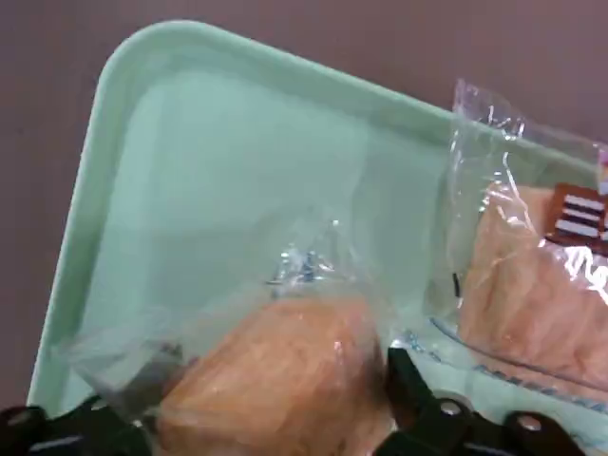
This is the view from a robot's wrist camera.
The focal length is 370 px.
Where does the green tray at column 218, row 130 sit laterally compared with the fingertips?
left by 1.1in
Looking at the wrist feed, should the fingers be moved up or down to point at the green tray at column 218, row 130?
up
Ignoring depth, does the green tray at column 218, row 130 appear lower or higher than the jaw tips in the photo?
higher
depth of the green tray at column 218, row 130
approximately 5.9in
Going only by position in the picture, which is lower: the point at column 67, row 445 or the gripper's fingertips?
the point at column 67, row 445
